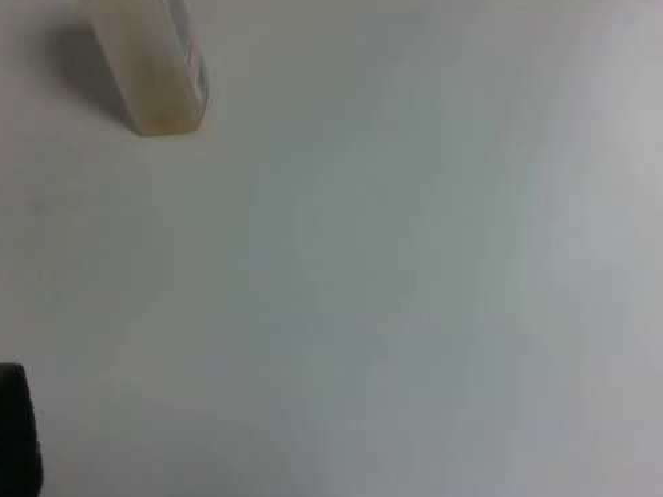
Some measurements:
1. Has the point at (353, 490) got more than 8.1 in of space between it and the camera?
Yes.
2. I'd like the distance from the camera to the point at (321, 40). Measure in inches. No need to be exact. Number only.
22
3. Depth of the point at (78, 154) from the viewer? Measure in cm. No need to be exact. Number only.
52
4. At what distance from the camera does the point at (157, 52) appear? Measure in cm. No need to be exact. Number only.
46
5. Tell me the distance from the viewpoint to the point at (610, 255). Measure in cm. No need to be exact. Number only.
44
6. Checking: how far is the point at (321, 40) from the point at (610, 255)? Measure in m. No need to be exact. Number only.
0.25
